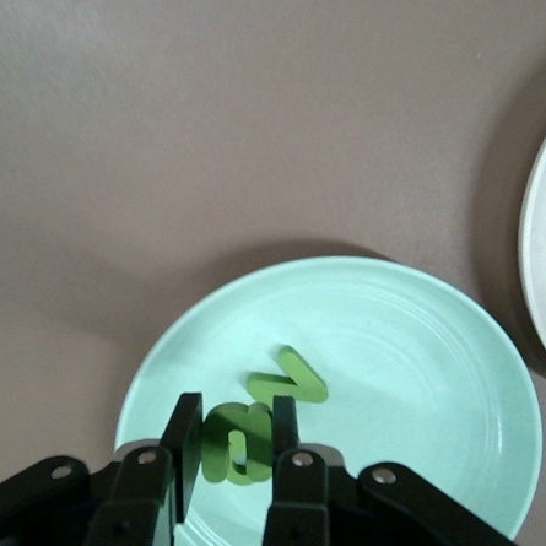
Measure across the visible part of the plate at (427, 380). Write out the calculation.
Physical size: about 17.9 cm
Edges: (166, 333), (539, 420)
Size in pixels = sqrt((539 - 166)^2 + (420 - 333)^2) = 383 px
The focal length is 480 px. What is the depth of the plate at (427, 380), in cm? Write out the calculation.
Depth = focal length * physical size / size in pixels = 480 * 17.9 / 383 = 22.4 cm
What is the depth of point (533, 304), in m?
0.217
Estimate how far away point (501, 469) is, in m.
0.236
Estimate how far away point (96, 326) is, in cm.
23.0
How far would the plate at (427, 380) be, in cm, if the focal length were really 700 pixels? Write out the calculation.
Depth = focal length * physical size / size in pixels = 700 * 17.9 / 383 = 32.7 cm
